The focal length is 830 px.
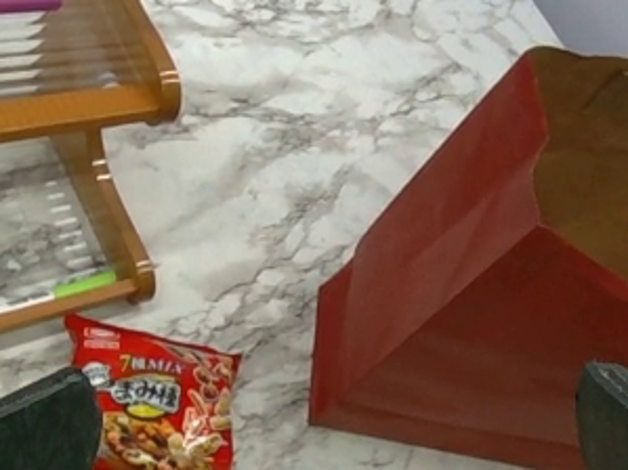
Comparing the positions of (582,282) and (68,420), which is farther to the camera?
(582,282)

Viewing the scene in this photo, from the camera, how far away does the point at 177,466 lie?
43.8 centimetres

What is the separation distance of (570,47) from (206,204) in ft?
1.831

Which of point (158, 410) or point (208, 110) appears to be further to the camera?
point (208, 110)

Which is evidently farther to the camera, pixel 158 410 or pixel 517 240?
pixel 158 410

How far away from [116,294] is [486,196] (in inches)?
9.65

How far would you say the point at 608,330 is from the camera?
391 mm

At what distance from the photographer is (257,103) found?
69.2 cm

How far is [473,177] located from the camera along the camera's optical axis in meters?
0.421

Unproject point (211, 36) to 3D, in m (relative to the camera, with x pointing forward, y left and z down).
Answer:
(0.714, 0.086, -0.167)

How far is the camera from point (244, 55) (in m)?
0.717

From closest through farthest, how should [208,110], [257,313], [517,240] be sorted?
[517,240]
[257,313]
[208,110]

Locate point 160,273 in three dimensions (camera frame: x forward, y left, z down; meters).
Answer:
(0.572, 0.104, 0.027)

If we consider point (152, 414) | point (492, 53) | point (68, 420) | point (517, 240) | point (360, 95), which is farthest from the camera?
point (492, 53)

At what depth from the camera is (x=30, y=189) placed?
568 mm

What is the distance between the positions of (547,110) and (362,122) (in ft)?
0.892

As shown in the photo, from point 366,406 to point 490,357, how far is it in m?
0.106

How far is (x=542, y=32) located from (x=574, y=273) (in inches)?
24.61

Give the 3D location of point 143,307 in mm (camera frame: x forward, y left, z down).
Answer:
(553, 112, 49)

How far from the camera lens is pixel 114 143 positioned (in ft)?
2.023

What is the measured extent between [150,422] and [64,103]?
177 millimetres

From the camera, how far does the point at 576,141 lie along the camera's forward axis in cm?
51.2

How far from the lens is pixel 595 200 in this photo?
21.79 inches
